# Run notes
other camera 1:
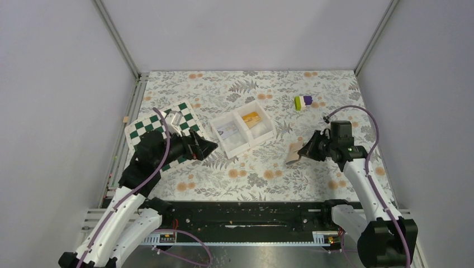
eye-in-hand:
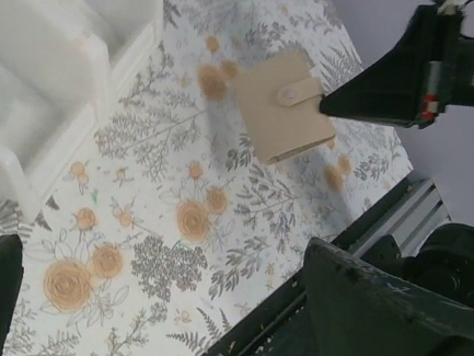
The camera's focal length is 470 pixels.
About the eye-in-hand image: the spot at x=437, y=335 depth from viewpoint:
79 millimetres
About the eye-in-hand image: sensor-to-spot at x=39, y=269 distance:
337 millimetres
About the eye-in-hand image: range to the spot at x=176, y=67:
510 millimetres
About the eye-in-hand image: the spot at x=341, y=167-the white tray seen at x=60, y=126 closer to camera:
the white tray seen at x=60, y=126
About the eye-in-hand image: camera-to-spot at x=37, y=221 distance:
349 millimetres
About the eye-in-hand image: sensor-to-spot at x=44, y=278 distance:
338 millimetres
